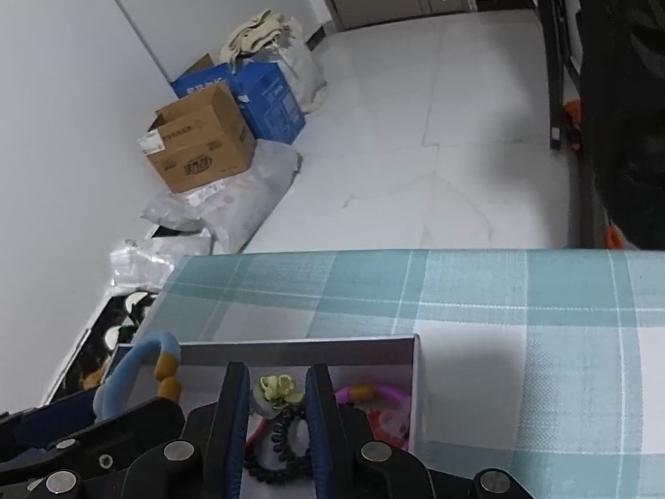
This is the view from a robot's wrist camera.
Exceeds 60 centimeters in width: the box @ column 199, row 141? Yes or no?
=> no
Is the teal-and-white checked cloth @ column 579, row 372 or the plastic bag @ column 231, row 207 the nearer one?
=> The teal-and-white checked cloth is nearer the lens.
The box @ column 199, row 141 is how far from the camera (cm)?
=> Approximately 99.9 centimeters.
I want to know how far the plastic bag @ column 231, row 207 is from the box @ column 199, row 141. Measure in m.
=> 0.205 meters or so.
